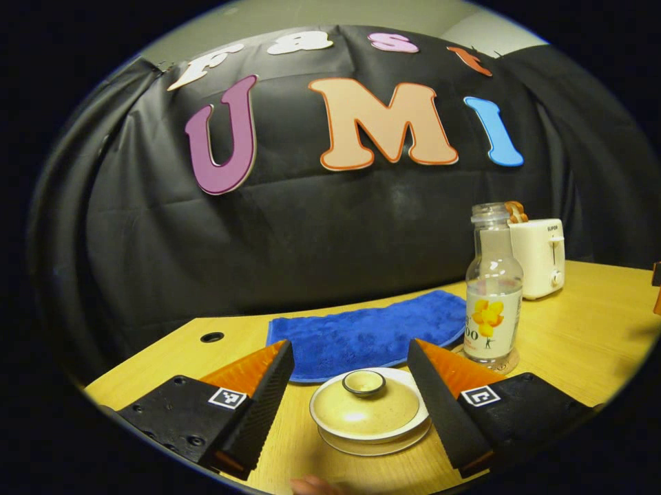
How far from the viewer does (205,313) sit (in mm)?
480

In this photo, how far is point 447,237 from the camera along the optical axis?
46.5 cm

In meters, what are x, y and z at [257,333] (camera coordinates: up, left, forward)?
(-0.181, 0.141, 0.371)

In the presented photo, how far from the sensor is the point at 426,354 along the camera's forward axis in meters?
0.105

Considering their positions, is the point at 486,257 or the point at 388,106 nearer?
the point at 486,257

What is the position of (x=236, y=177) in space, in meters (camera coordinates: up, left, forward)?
(0.168, 0.202, 0.417)

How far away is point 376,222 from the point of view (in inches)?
18.05

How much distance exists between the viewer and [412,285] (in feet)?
1.601

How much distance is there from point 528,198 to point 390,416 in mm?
740

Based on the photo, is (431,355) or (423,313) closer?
(431,355)

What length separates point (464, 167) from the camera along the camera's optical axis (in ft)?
1.467

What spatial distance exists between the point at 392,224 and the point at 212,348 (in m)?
0.451

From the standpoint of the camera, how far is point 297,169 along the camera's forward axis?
0.438 metres

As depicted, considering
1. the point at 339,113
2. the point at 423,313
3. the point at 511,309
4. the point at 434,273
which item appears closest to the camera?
the point at 511,309

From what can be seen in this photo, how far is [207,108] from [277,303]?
0.615 m

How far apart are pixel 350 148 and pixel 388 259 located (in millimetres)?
290

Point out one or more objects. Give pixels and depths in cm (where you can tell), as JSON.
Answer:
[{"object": "bottle", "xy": [493, 289], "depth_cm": 14.4}, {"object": "worktop", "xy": [584, 330]}, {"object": "lidded teacup", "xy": [369, 411], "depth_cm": 9.3}, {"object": "blue cloth", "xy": [371, 333], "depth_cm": 25.4}]

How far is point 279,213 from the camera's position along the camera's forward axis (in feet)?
1.481
